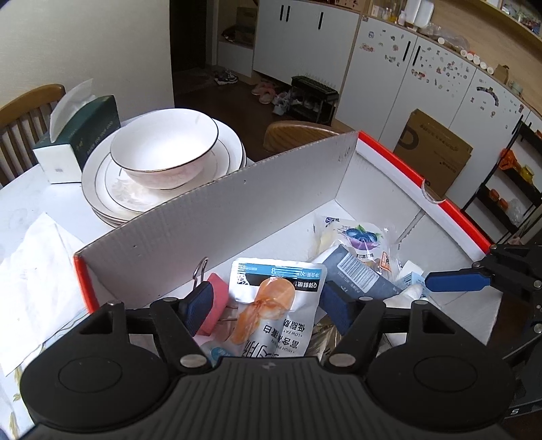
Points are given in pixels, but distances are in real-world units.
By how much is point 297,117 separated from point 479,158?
1430 mm

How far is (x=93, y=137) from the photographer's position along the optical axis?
0.300 meters

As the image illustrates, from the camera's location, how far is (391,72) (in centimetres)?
129.6

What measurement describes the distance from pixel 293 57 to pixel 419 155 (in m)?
1.286

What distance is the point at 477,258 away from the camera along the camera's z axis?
18.2 centimetres

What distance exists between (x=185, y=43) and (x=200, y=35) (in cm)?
20.2

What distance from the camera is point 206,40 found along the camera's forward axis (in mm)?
2282

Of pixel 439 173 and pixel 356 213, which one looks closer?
pixel 356 213

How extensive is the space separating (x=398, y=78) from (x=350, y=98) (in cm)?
42.7

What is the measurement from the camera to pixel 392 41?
1158mm

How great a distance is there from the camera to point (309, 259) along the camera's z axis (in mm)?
267

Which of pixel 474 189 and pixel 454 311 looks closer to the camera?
pixel 454 311

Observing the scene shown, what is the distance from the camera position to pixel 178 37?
2039mm

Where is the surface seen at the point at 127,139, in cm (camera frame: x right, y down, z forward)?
(-15.5, -9.5, 23.9)

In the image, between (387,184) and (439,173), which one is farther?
(439,173)

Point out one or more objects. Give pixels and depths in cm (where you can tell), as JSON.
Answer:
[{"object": "silver pouch", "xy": [274, 304], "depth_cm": 17.2}, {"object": "counter", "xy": [30, 200]}, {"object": "bowl", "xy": [164, 147], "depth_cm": 26.6}, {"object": "pink clip", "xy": [220, 298], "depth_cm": 19.8}]

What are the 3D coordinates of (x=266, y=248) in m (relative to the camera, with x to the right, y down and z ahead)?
(-0.002, 0.024, 0.272)

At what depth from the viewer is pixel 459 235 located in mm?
193
